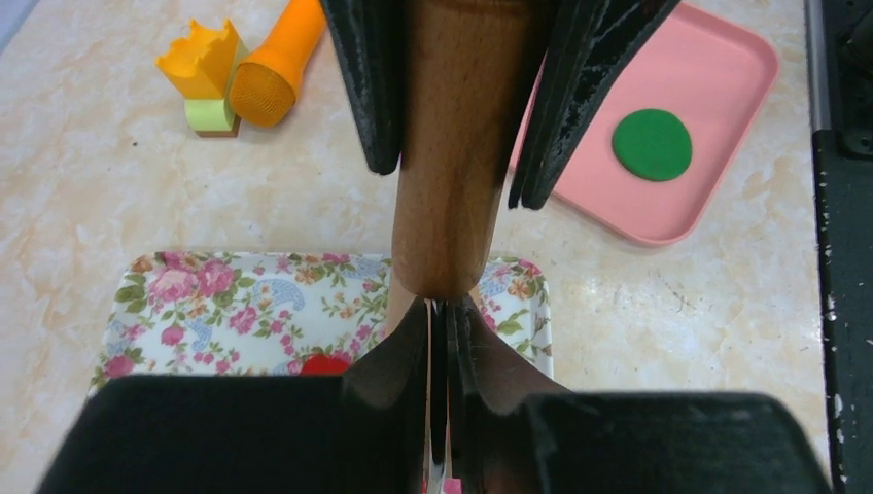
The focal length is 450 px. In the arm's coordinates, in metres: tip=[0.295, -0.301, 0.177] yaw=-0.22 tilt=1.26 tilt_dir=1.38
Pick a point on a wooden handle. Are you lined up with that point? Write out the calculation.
Wooden handle: at (477, 38)
Spot straight below the gripper: (443, 304)
Gap right in the image ≈ 0.013 m
Gap up in the image ≈ 0.019 m
Image right, in the arm's axes = (cos(yaw), sin(yaw)) = (cos(-0.22), sin(-0.22)) = (0.976, -0.218)
Image up, in the arm's axes = (-sin(yaw), cos(yaw)) = (0.218, 0.976)
Move = gap right × image right + gap up × image up = 0.013 × (0.976, -0.218) + 0.019 × (0.218, 0.976) = (0.017, 0.016) m
New position = tip + move = (0.295, -0.301) + (0.017, 0.016) = (0.312, -0.285) m
Length of the move = √(0.017² + 0.016²) = 0.023 m
Lined up (within 0.02 m)? 0.023 ≥ 0.02, so no
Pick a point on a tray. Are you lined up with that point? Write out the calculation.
Tray: at (701, 72)
Spot straight below the gripper: (443, 304)
Gap right in the image ≈ 0.199 m
Gap up in the image ≈ 0.236 m
Image right, in the arm's axes = (cos(yaw), sin(yaw)) = (cos(-0.22), sin(-0.22)) = (0.976, -0.218)
Image up, in the arm's axes = (-sin(yaw), cos(yaw)) = (0.218, 0.976)
Move = gap right × image right + gap up × image up = 0.199 × (0.976, -0.218) + 0.236 × (0.218, 0.976) = (0.246, 0.187) m
New position = tip + move = (0.295, -0.301) + (0.246, 0.187) = (0.541, -0.114) m
Length of the move = √(0.246² + 0.187²) = 0.309 m
Lined up (within 0.02 m)? 0.309 ≥ 0.02, so no
